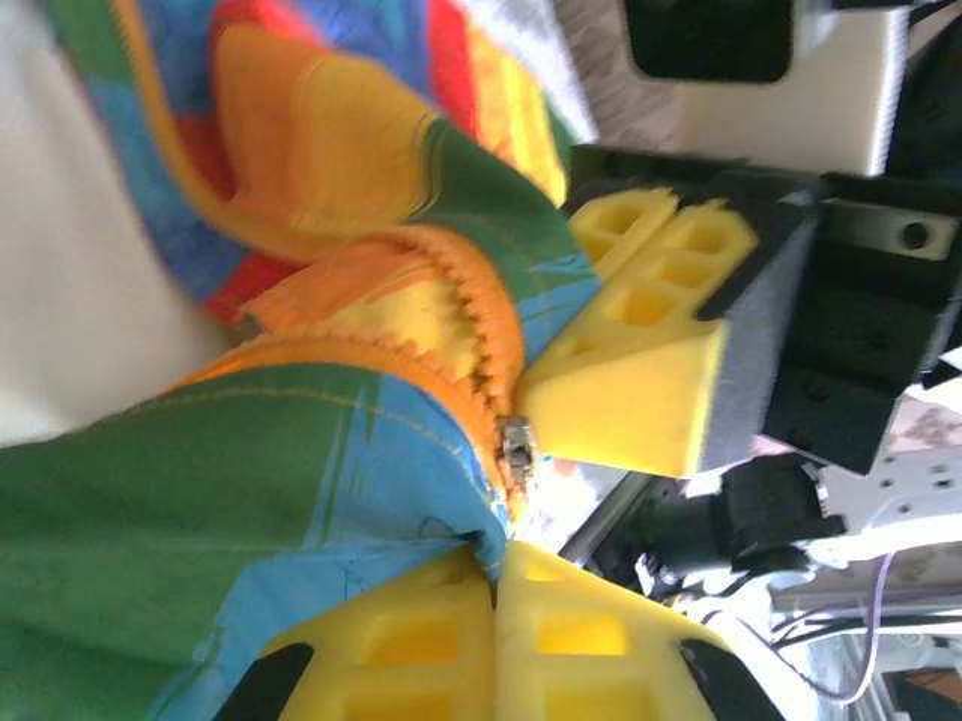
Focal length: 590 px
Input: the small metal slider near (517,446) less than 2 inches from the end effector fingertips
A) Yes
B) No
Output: A
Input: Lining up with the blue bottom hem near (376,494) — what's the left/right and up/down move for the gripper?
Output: 0.7 inches to the left / 0.7 inches up
